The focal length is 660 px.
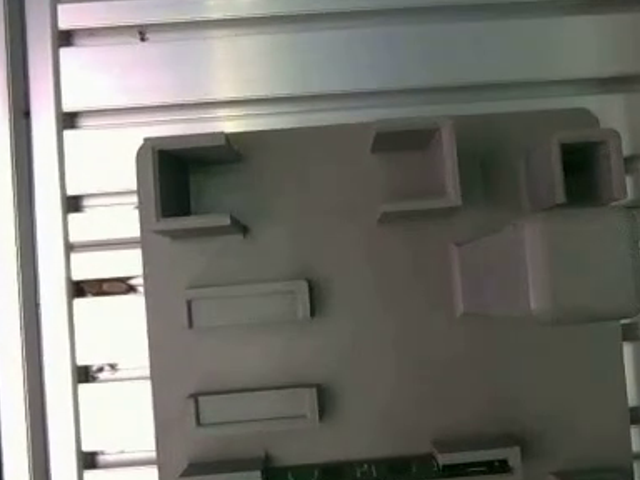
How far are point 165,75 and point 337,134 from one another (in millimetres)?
87

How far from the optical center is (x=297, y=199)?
0.30 metres

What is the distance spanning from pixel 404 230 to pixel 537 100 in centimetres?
9.2

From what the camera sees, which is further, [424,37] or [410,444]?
[424,37]

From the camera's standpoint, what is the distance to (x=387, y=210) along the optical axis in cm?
26.6

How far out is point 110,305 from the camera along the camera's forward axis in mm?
311

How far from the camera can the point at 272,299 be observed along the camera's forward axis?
0.29 m

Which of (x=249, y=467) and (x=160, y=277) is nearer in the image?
(x=249, y=467)

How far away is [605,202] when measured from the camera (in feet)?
0.90

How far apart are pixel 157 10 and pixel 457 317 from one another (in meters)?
0.20

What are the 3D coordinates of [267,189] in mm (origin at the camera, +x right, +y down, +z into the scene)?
(-24, -23, 306)

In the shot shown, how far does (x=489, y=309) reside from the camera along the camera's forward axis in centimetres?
23.0

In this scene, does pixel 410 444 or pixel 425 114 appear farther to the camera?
pixel 425 114

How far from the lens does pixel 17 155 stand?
319 mm

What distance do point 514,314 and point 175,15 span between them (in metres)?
0.22

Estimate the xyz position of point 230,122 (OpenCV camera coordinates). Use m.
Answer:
(-0.042, -0.056, 0.317)

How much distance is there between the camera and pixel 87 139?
31.6cm

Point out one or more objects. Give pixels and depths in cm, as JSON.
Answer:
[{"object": "tall post", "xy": [545, 269], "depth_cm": 16.5}, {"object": "tray", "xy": [319, 219], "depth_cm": 30.4}, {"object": "ram", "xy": [302, 477], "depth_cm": 28.6}]
